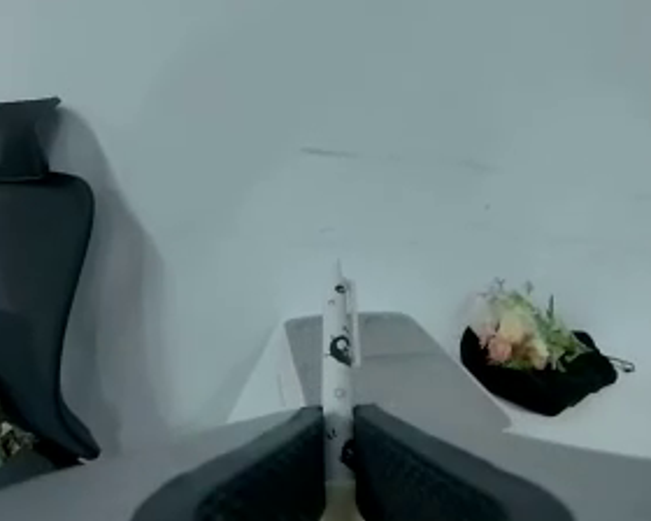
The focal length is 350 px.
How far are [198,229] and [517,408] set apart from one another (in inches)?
24.28

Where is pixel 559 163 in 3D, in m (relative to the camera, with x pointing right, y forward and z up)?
(0.409, 0.531, 0.164)

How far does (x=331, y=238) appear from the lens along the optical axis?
618 millimetres

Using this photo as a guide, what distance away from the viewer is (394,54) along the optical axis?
0.511 meters

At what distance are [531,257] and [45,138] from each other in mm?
1022

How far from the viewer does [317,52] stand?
1.719 feet

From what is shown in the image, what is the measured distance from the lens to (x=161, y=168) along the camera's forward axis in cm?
61.5

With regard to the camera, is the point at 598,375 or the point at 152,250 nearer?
the point at 598,375

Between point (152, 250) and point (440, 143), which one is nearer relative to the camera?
point (440, 143)

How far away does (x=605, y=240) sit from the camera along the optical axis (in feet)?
1.830

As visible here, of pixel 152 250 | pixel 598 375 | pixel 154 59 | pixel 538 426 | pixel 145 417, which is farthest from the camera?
pixel 145 417

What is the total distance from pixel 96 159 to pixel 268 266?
1.377ft

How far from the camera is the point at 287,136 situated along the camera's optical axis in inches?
22.54

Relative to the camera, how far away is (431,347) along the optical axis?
17.90 inches

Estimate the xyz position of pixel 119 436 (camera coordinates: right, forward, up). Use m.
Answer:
(-0.568, 0.850, -0.494)

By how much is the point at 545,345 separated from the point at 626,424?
179 millimetres

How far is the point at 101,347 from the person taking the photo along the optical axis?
2.511 feet
